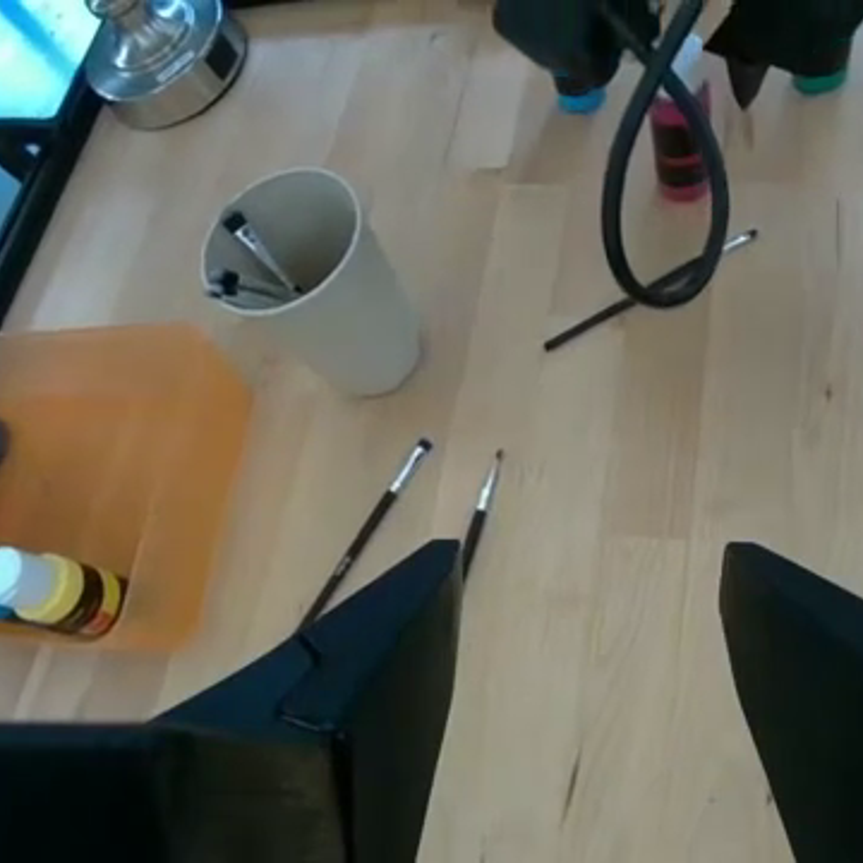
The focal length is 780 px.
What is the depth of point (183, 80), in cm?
60.2
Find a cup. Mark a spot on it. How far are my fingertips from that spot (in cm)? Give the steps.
Where the fingertips would meet: at (589, 575), depth ~ 11.0 cm
Cup: at (344, 322), depth ~ 39.0 cm
Forward = object depth - fingertip depth = 39.0 - 11.0 = 28.0 cm
Right of the fingertips ~ -9.8 cm
Down from the fingertips ~ -7.8 cm
Distance = sqrt(forward**2 + right**2 + down**2) = sqrt(28.0**2 + (-9.8)**2 + (-7.8)**2) = 30.7 cm
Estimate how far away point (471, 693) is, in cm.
39.0
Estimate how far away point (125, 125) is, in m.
0.645
